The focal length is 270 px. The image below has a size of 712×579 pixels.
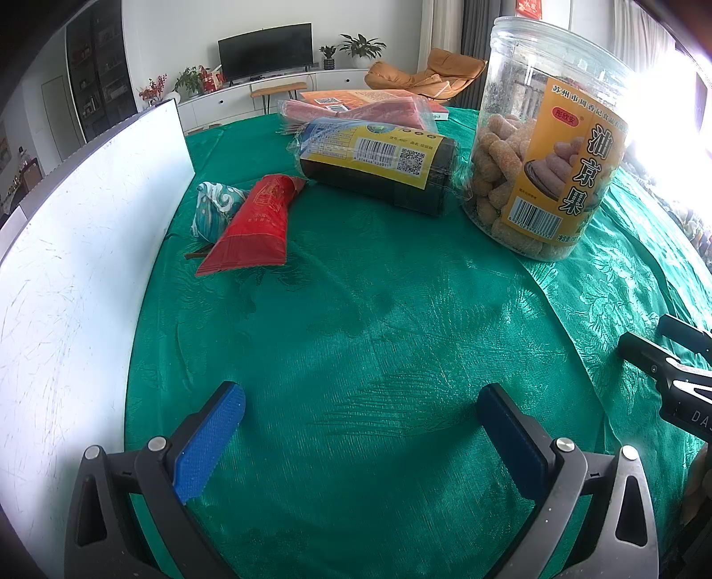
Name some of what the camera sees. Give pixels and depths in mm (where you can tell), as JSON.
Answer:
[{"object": "white cabinet", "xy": [226, 101], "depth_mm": 1831}, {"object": "orange lounge chair", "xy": [427, 74]}, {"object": "dark television", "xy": [266, 51]}]

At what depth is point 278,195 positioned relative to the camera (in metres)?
0.20

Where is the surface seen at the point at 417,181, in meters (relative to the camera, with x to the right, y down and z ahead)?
(0.041, -0.090, 0.178)

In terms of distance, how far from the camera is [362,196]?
225mm

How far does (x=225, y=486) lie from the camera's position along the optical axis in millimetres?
97

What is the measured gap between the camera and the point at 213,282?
0.551 feet

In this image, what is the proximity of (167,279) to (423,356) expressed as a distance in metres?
0.19

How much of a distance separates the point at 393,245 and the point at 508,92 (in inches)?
5.67

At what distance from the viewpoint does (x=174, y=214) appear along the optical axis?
0.22 meters

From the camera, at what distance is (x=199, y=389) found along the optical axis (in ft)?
0.41

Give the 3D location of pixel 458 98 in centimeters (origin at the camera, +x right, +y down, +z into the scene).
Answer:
(92.3, -196.8, 192.4)

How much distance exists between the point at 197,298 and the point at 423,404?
0.501 feet

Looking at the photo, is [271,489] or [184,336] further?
[184,336]

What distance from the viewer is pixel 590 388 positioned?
0.12 meters

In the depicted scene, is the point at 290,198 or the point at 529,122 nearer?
the point at 529,122

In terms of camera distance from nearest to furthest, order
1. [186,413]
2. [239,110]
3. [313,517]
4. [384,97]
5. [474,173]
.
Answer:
[313,517]
[186,413]
[474,173]
[384,97]
[239,110]

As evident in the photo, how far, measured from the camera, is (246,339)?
0.14 m

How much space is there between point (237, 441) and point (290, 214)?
6.71 inches
